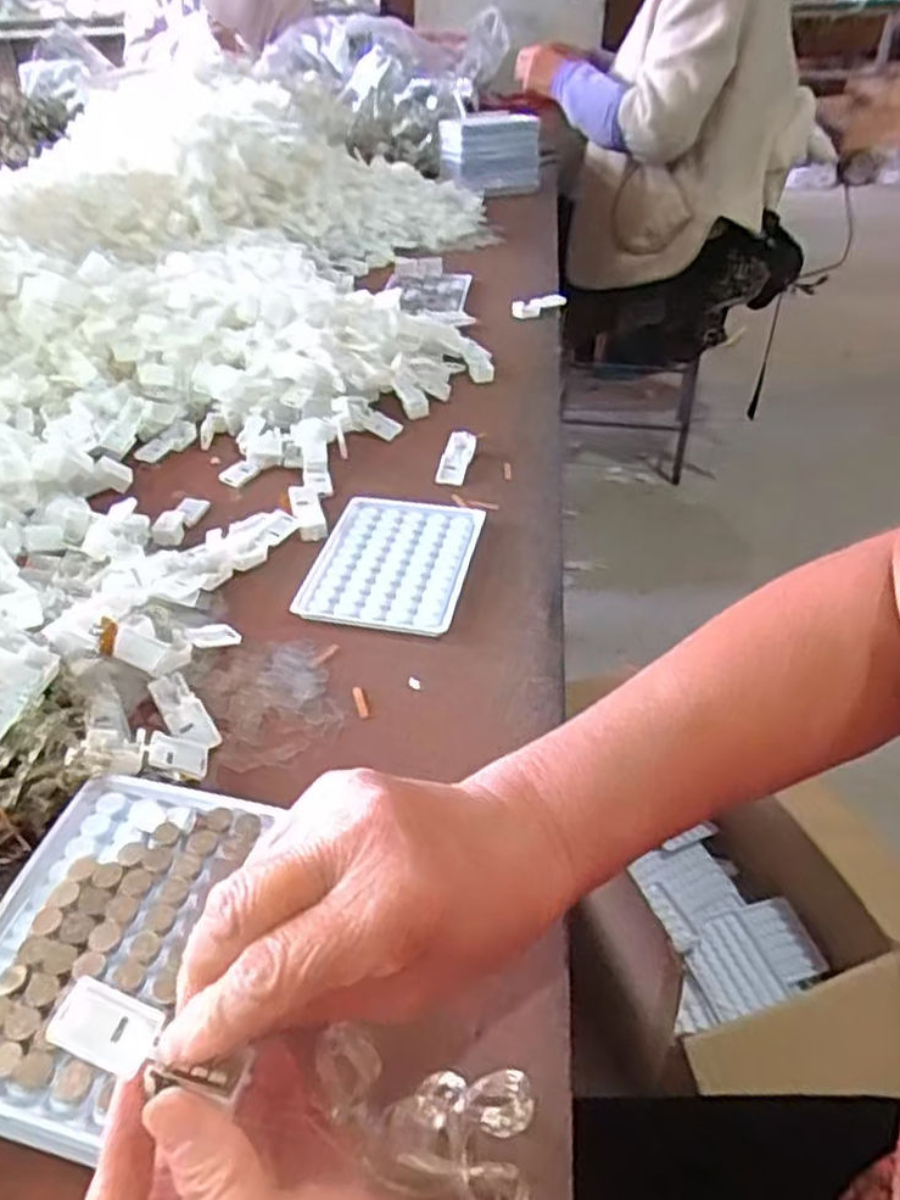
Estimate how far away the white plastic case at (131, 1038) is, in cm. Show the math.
Edge pixels: (56, 1005), (237, 1092)
True size ≈ 5.6 cm
Size in pixels = sqrt((237 - 56)^2 + (1092 - 1005)^2) = 201 px
Focal length ≈ 850 px
Distance = focal length * true size / size in pixels = 850 * 5.6 / 201 = 23.7 cm
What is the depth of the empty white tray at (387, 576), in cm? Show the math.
Edge pixels: (291, 612), (485, 511)
True size ≈ 13.7 cm
Size in pixels = sqrt((485 - 291)^2 + (612 - 511)^2) = 219 px
Distance = focal length * true size / size in pixels = 850 * 13.7 / 219 = 53.2 cm
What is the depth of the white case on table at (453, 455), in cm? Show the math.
Edge pixels: (467, 431), (445, 486)
True size ≈ 4.3 cm
Size in pixels = sqrt((467 - 445)^2 + (486 - 431)^2) = 59 px
Distance = focal length * true size / size in pixels = 850 * 4.3 / 59 = 61.9 cm
